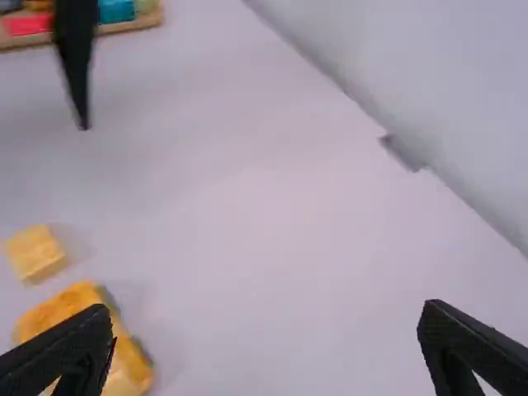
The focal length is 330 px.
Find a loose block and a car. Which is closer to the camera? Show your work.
Loose block: at (35, 252), depth: about 25.3 cm
Car: at (132, 364), depth: about 21.3 cm
Comparison: 21.3 < 25.3
Closer to the camera: car
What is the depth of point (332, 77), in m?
0.523
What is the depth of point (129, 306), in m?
0.263
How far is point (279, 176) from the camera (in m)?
0.372
